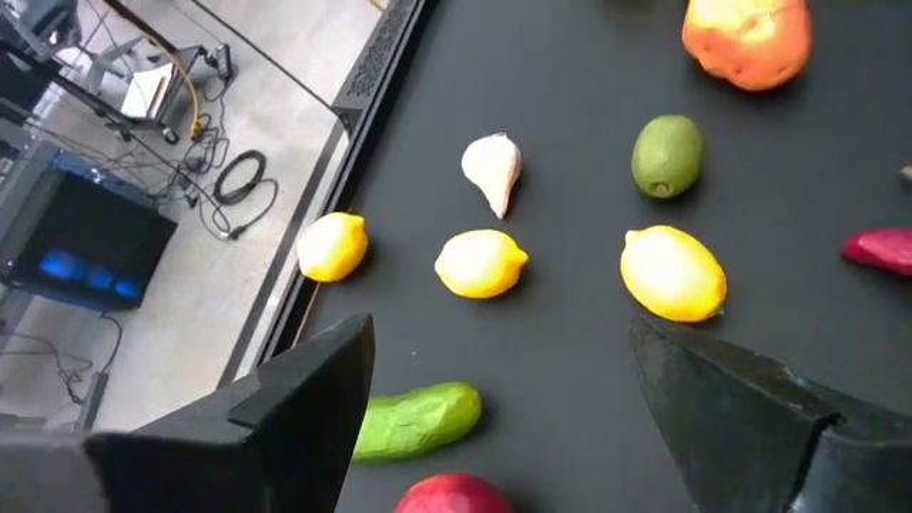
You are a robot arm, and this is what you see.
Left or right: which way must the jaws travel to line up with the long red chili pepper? Right.
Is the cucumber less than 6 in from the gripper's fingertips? No.
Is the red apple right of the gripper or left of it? Left.
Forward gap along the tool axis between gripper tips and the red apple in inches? 4.0 in.
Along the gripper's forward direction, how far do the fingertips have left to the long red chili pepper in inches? 5.7 in.
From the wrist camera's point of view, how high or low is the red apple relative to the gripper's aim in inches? 6.0 in down.
